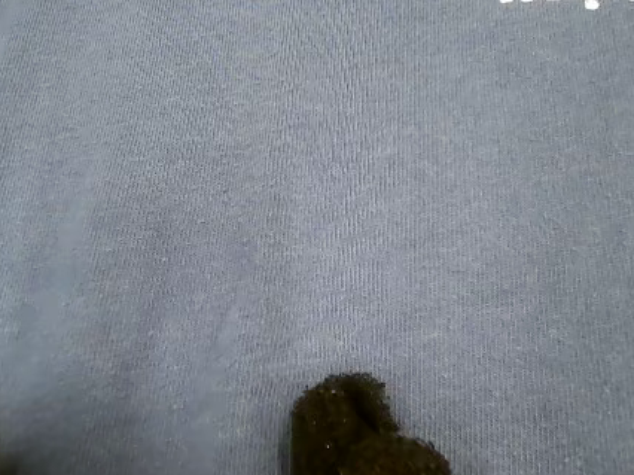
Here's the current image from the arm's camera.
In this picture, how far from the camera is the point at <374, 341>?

It's 9.4 cm away.

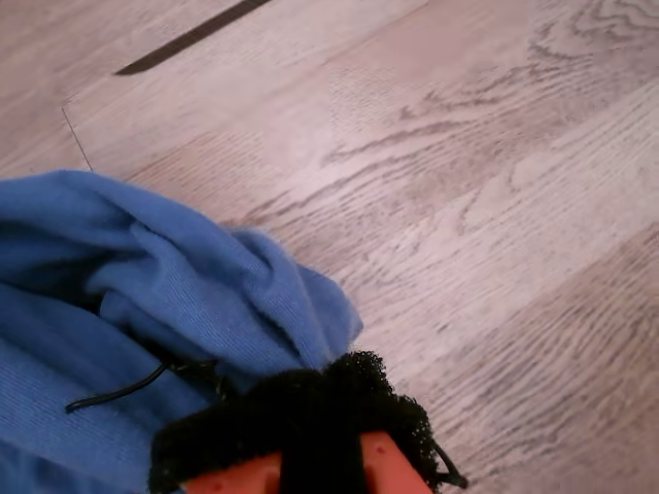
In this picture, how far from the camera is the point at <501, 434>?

It's 18.6 cm away.

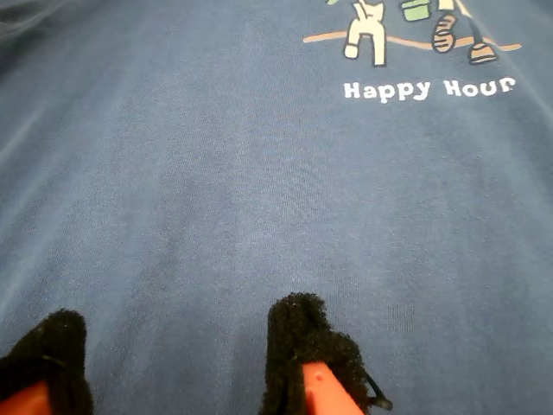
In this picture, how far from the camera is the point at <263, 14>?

It's 16.5 cm away.

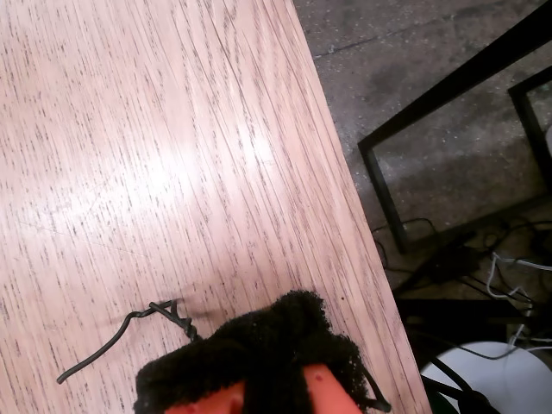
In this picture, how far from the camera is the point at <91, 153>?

It's 9.7 cm away.

